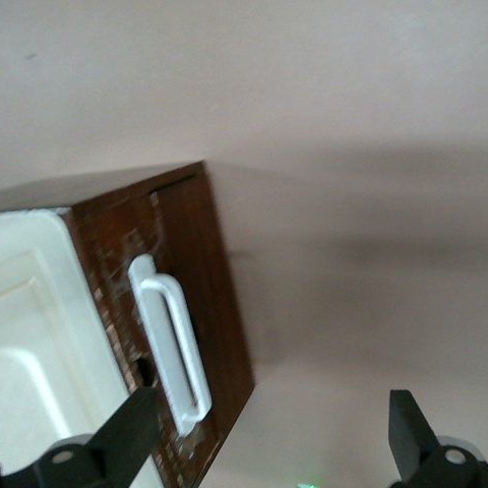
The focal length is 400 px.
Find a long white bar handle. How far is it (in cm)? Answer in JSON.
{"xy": [170, 347], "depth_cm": 39.4}
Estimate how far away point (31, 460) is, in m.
0.280
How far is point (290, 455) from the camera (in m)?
0.659
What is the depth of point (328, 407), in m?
0.590
